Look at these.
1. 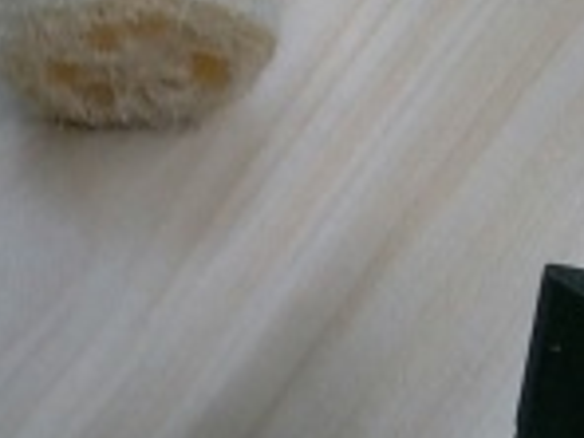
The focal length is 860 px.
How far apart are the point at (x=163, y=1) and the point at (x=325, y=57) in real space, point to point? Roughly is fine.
6 centimetres.

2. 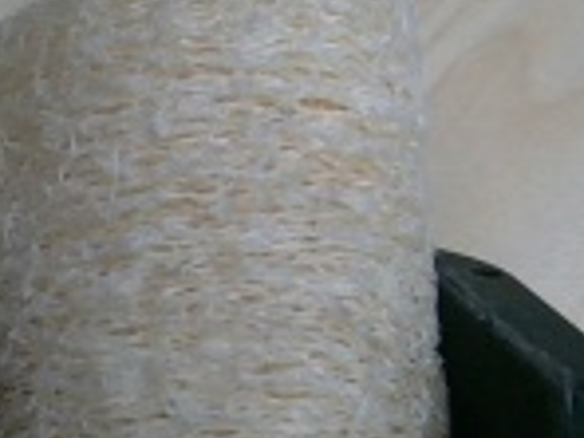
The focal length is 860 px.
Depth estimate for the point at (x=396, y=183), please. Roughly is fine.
8 centimetres.

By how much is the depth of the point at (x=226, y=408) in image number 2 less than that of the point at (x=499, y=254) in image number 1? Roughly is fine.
10 centimetres.

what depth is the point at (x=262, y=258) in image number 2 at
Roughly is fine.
7 centimetres.

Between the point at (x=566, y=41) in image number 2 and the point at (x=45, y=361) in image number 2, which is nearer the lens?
The point at (x=45, y=361) in image number 2.

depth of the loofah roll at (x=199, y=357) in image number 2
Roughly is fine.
6 centimetres.

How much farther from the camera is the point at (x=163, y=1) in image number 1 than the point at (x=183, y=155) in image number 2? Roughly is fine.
6 centimetres.

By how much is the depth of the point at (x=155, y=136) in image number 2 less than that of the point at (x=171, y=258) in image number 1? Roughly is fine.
9 centimetres.

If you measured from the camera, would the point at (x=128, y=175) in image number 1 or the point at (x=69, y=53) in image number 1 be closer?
The point at (x=69, y=53) in image number 1.

